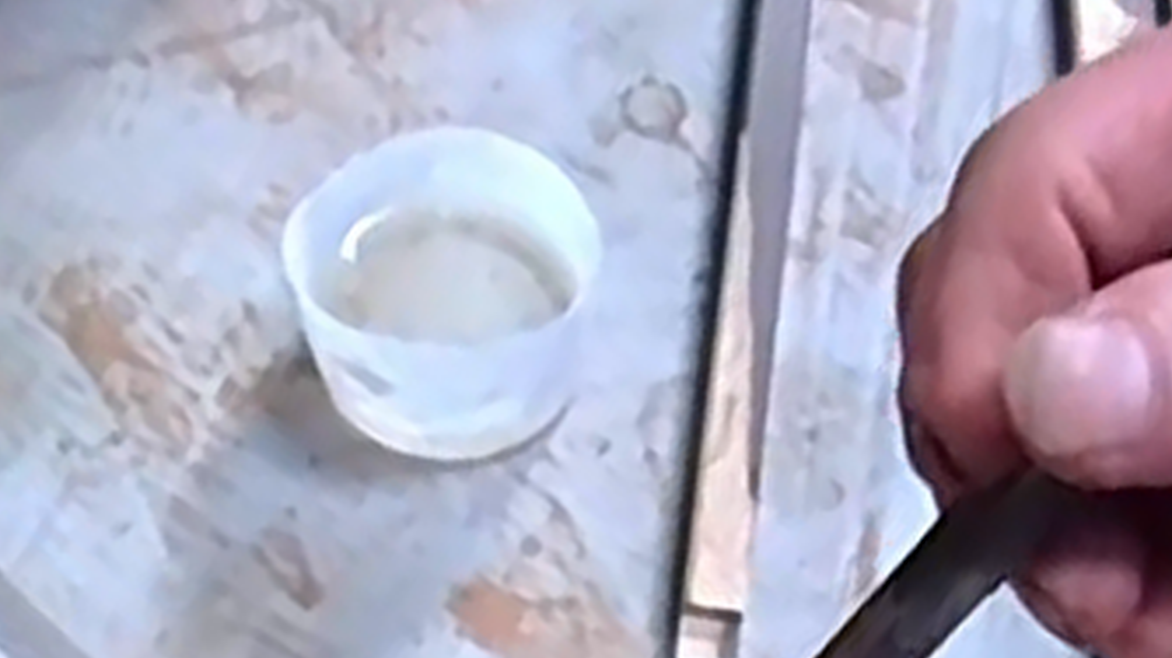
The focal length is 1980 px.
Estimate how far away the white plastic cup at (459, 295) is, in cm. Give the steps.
Edge pixels: (442, 126), (442, 465)
Real size ≈ 11.3 cm
Size in the image = 465 − 126 = 339 px
Depth = focal length × real size / size in the image = 1980 × 11.3 / 339 = 66.0 cm
